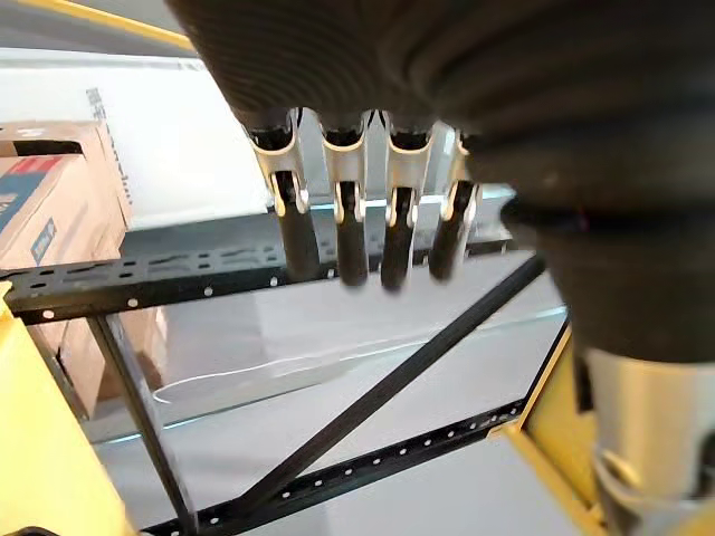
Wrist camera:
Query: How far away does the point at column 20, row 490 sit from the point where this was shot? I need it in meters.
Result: Roughly 0.209 meters from the viewpoint.
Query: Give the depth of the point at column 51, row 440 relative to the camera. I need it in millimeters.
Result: I'd estimate 259 millimeters.
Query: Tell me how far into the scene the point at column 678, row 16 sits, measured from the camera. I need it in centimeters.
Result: I'd estimate 4.0 centimeters.
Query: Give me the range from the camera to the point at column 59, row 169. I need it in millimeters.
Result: Roughly 613 millimeters.
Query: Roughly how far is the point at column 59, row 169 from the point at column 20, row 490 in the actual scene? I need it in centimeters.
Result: 62.6 centimeters
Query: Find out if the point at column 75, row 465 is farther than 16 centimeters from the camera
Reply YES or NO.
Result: YES
